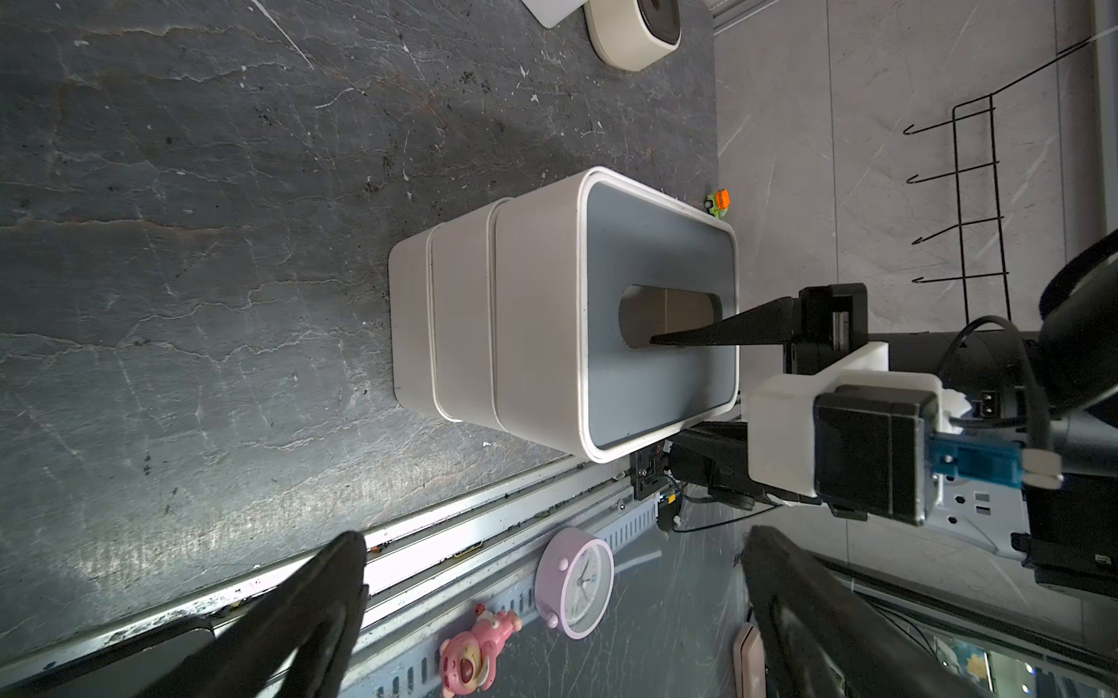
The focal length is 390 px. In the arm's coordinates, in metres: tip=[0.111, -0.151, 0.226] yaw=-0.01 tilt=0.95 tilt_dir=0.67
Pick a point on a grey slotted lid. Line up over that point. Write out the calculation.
Grey slotted lid: at (659, 242)
Going straight down, the gripper lands at: (301, 437)
Error right in the image ≈ 0.116 m
Error up in the image ≈ 0.103 m
Image right, in the arm's axes = (cos(yaw), sin(yaw)) = (cos(-0.01), sin(-0.01)) = (1.000, -0.010)
Image up, in the arm's axes = (-sin(yaw), cos(yaw)) = (0.010, 1.000)
Move = error right × image right + error up × image up = 0.116 × (1.000, -0.010) + 0.103 × (0.010, 1.000) = (0.117, 0.102) m
Goal = tip + move = (0.111, -0.151) + (0.117, 0.102) = (0.228, -0.049) m
Distance to move = √(0.117² + 0.102²) = 0.155 m
Lined up already (within 0.02 m)? 0.155 ≥ 0.02, so no
